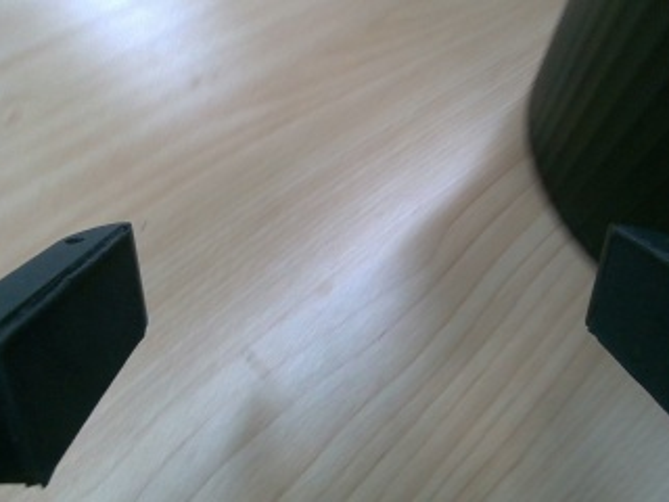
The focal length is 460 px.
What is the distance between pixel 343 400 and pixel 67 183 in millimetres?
146

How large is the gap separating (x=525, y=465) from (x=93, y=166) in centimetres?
20.2

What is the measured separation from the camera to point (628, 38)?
0.129 metres

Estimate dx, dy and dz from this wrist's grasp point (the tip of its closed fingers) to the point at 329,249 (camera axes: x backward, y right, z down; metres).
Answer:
(-0.068, -0.008, 0.004)

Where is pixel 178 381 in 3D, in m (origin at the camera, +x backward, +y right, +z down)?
(-0.154, -0.053, 0.044)

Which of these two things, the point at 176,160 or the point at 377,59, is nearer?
the point at 176,160

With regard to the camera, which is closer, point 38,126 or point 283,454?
point 283,454

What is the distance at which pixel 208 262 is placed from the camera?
174 mm

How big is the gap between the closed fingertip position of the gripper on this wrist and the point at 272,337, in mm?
70

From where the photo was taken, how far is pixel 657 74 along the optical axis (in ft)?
0.398

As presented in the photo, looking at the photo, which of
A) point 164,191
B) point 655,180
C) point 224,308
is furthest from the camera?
point 164,191

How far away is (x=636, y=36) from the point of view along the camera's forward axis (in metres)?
0.126

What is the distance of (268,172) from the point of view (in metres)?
0.192

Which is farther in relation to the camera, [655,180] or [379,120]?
[379,120]

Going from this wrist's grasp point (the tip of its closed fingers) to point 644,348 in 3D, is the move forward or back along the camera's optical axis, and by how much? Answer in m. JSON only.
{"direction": "back", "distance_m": 0.033}

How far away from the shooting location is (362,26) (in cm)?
23.4

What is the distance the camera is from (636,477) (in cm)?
13.9

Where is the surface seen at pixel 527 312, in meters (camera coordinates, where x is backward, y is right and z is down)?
(-0.163, 0.070, 0.022)

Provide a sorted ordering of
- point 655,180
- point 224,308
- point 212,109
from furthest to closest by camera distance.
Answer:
point 212,109 → point 224,308 → point 655,180

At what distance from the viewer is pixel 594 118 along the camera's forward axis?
0.149m

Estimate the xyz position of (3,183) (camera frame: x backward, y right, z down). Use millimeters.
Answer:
(-192, -140, -29)

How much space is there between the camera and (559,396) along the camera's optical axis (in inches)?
5.91

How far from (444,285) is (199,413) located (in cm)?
9.6

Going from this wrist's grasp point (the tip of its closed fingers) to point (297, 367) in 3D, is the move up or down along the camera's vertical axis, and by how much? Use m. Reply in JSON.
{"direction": "down", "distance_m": 0.044}

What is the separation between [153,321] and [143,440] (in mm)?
40

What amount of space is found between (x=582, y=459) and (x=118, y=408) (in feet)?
0.496

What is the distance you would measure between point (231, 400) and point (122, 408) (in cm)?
3.6
